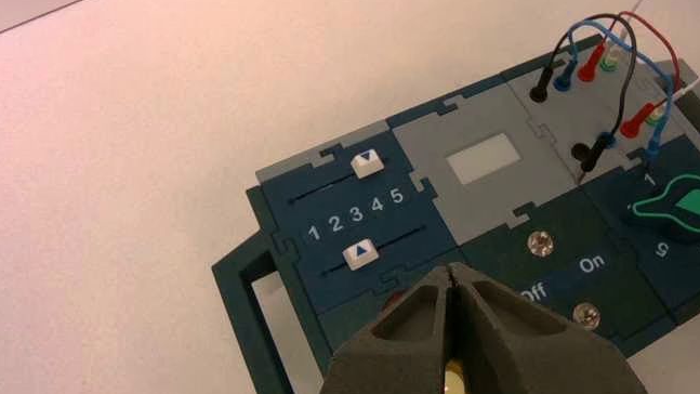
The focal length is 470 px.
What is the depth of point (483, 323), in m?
0.10
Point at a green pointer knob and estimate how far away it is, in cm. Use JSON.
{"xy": [688, 204], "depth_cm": 30.5}
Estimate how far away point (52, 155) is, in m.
0.42
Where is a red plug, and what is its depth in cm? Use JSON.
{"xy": [586, 71], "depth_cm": 36.5}
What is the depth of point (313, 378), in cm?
34.7
